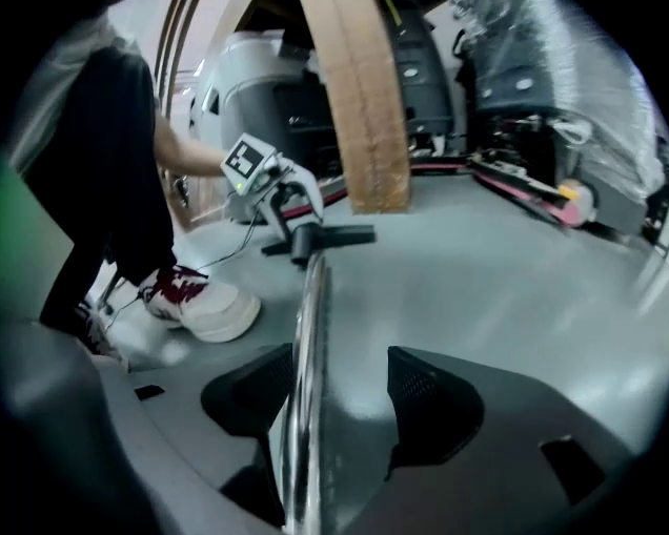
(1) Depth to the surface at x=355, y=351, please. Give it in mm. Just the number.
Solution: 155
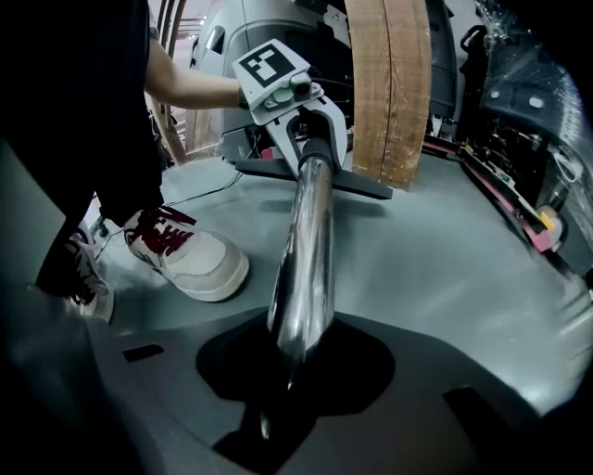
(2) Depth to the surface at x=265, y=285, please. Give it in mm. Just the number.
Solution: 177
